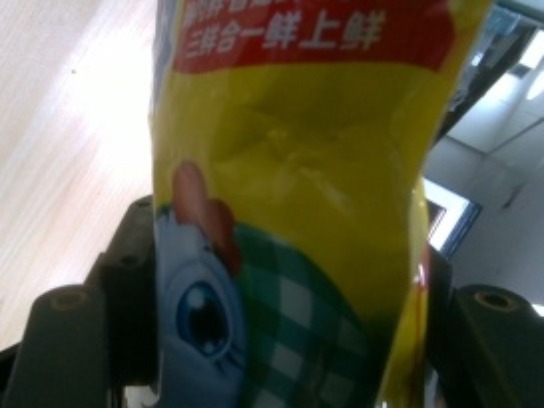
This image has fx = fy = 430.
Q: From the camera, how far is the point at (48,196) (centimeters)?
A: 27.4 cm
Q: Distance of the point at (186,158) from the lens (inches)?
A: 2.5 in
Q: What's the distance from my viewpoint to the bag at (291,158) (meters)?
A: 0.058 m
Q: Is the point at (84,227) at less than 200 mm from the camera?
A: no
